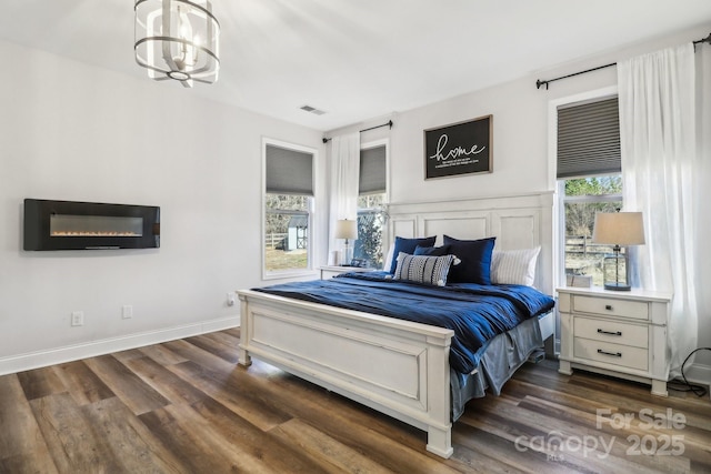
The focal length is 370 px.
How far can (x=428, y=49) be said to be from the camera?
10.2ft

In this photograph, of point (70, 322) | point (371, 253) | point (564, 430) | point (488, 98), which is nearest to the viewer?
point (564, 430)

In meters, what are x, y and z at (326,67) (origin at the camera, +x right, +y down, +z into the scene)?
(-0.27, -1.58, 3.44)

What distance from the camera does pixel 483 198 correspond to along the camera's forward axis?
3844 millimetres

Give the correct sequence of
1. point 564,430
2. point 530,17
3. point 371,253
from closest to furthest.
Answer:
point 564,430 → point 530,17 → point 371,253

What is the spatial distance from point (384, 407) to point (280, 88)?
326 cm

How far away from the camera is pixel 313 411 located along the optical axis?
7.68 ft

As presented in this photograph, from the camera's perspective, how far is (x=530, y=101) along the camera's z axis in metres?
3.61

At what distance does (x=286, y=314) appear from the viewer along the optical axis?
2.82 metres

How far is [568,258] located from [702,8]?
2.05m

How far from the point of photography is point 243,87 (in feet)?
12.7

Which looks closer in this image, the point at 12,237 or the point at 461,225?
the point at 12,237

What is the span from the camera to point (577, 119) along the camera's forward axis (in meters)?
3.37

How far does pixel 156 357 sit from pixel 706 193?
467 cm

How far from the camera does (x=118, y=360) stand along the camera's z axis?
10.7ft

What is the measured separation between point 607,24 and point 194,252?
431 centimetres

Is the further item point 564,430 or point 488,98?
point 488,98

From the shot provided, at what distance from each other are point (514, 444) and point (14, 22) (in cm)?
438

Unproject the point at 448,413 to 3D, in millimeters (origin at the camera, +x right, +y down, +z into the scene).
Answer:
(474, 903, 1886)

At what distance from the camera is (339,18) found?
266 centimetres

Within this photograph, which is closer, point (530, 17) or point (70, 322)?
point (530, 17)

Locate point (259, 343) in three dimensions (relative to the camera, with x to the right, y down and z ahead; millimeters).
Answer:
(-794, 881, 3049)

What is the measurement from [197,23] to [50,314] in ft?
8.95
